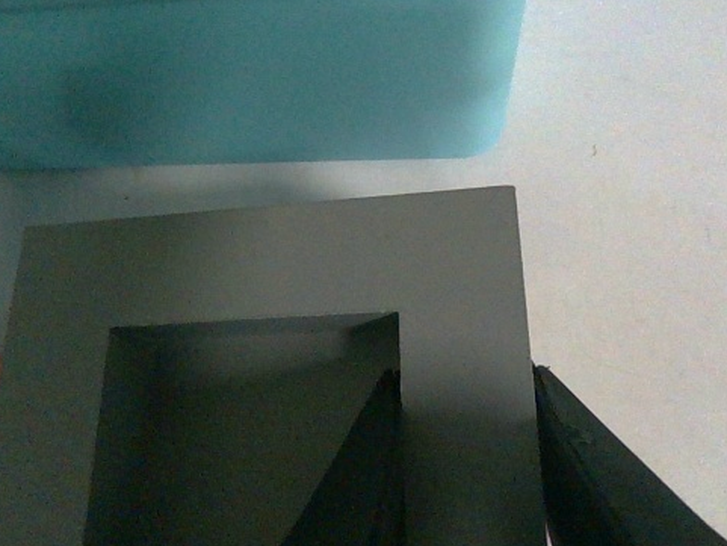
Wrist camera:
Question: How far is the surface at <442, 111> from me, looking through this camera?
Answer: around 0.149 meters

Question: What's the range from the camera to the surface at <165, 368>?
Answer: around 0.112 meters

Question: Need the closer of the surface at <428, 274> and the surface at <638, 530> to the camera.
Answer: the surface at <638, 530>

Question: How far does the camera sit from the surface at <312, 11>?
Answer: around 0.111 meters

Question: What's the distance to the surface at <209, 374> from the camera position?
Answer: around 0.111 meters

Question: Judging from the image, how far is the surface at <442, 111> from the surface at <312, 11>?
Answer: around 0.049 meters

